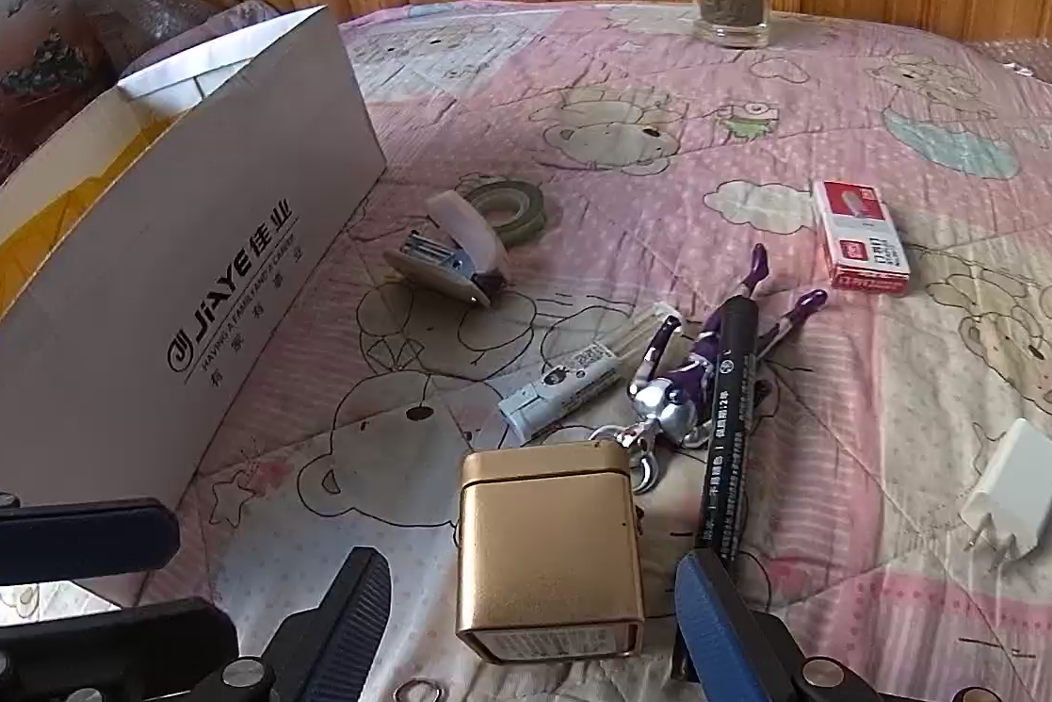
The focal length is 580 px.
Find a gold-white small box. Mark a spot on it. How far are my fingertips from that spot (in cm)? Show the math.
Where the fingertips would meet: pixel (535, 566), depth ≈ 12.9 cm
Gold-white small box: pixel (549, 566), depth ≈ 13.9 cm
Ahead = object depth - fingertip depth = 13.9 - 12.9 = 1.0 cm
Right of the fingertips ≈ 0.3 cm
Down from the fingertips ≈ 0.3 cm
Distance = √(ahead² + right² + down²) = √(1.0² + 0.3² + 0.3²) = 1.1 cm
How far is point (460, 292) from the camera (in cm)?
25.3
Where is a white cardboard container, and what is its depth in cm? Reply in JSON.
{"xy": [99, 387], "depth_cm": 17.2}
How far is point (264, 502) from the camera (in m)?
0.214
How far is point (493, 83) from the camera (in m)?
0.402
